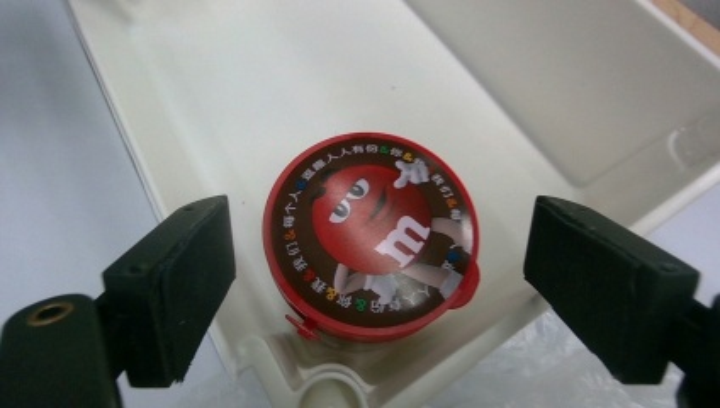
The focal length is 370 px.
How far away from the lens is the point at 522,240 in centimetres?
18.7

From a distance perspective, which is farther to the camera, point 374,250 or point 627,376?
point 374,250

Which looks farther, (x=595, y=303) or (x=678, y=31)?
(x=678, y=31)

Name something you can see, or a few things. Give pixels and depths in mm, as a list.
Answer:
- printed lid (371, 235): 106 mm

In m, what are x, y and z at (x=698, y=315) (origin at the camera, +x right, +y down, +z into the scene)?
(0.058, 0.019, 0.063)

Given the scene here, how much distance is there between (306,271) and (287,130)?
0.416ft

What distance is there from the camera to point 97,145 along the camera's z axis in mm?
204

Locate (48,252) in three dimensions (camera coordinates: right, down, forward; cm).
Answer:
(-15.1, 2.4, 17.8)

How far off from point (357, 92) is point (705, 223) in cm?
20.8

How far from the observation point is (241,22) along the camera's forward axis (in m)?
0.242

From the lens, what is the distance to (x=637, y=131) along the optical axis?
0.172 meters

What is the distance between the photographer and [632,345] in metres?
0.067

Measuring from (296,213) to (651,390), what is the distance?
175 mm

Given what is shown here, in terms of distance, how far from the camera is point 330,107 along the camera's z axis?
0.715ft

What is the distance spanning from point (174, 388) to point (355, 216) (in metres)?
0.117

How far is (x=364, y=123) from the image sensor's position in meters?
0.214

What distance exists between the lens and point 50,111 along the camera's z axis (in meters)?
0.212

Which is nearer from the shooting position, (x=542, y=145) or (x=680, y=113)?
(x=680, y=113)
